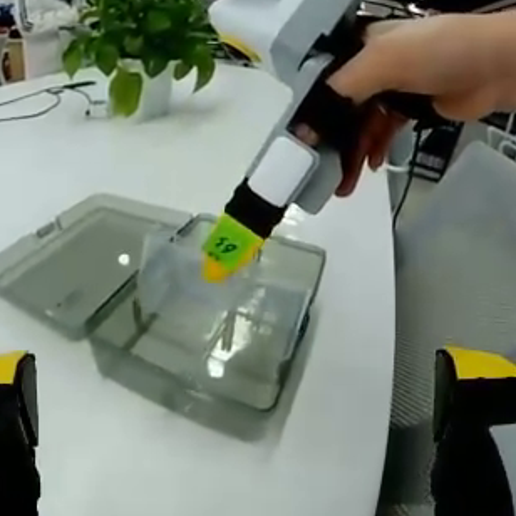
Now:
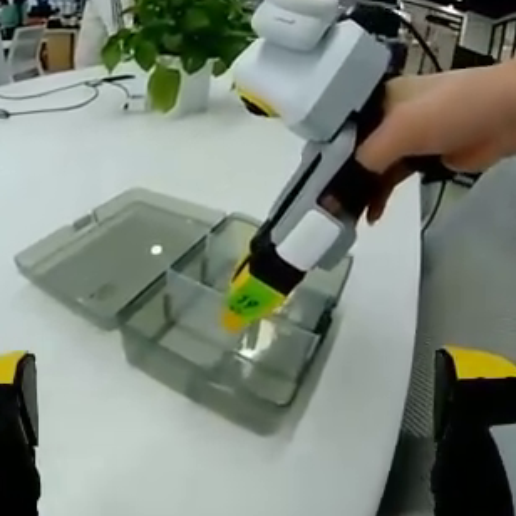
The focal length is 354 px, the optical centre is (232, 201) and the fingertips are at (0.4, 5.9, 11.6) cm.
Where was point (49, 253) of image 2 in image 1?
[13, 264]
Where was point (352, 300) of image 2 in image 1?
[328, 297]
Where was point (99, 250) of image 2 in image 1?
[64, 258]
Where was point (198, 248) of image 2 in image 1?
[166, 252]
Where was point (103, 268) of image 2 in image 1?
[68, 277]
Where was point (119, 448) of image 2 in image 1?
[98, 463]
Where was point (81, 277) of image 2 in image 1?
[46, 286]
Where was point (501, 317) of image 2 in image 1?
[482, 306]
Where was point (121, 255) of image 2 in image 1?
[87, 263]
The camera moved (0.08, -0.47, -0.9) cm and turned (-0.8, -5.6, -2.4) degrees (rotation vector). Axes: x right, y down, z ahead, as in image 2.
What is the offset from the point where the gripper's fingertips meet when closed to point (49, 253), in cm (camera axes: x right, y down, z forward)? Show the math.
In image 1: (13, 264)
Lens distortion: too large to triangulate
Depth by eye ~ 26.3 cm
Right of the camera ~ -15.1 cm
Down from the camera ~ 4.4 cm
Offset = (right, down, depth) - fingertips = (-15.1, 4.4, 26.3) - (0.4, 5.9, 11.6) = (-15.5, -1.5, 14.7) cm
If I closed now, would that point be between the fingertips? no
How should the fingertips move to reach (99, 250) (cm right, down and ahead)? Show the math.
In image 1: (64, 258)
Lens distortion: too large to triangulate
Depth by eye ~ 28.4 cm
Right of the camera ~ -11.3 cm
Down from the camera ~ 4.2 cm
Offset = (right, down, depth) - fingertips = (-11.3, 4.2, 28.4) - (0.4, 5.9, 11.6) = (-11.7, -1.7, 16.8) cm
If I closed now, would that point be between the fingertips? no
